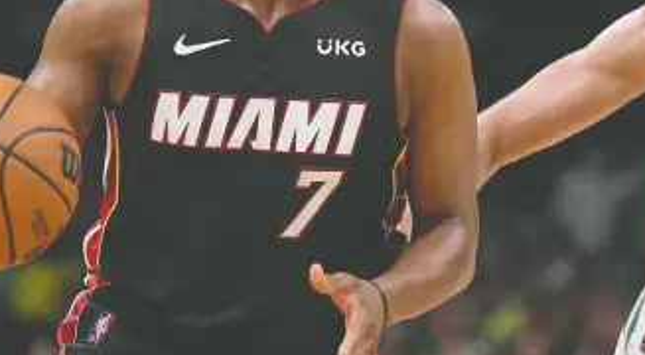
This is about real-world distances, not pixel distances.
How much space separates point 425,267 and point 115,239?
72 cm

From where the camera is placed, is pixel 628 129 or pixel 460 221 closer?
pixel 460 221

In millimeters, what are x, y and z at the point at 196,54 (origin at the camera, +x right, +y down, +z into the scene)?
(-282, -275, 9557)

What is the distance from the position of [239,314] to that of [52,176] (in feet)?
1.67

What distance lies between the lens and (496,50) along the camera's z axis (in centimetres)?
3121

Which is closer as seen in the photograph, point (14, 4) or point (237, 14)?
point (237, 14)

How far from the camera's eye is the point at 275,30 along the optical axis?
9644 mm

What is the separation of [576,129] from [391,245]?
1.59 m

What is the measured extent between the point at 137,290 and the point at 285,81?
57 centimetres

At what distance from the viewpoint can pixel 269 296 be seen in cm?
942

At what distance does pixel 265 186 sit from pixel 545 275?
1892 cm

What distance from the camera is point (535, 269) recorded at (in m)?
28.5

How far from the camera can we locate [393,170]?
9735 mm

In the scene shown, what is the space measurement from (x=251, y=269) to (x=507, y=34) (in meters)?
22.0

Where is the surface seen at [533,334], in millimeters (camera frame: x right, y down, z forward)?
(1302, 968, 26368)

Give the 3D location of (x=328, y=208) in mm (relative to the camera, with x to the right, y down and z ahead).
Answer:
(13, 68, 9515)

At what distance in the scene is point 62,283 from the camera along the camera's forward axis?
93.4 ft

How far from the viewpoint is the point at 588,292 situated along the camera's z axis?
27102mm

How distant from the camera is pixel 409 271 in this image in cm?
943

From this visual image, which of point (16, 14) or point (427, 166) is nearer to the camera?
point (427, 166)

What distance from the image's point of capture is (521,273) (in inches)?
1126
